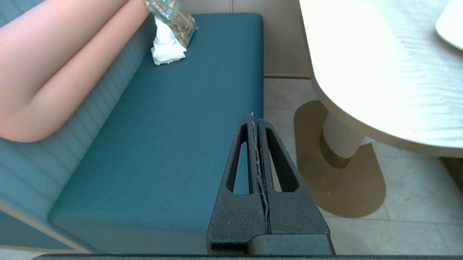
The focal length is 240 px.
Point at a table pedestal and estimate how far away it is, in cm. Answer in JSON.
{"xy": [340, 144], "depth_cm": 104.6}
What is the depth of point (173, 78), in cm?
93.1
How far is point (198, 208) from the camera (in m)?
0.572
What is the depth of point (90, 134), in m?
0.733
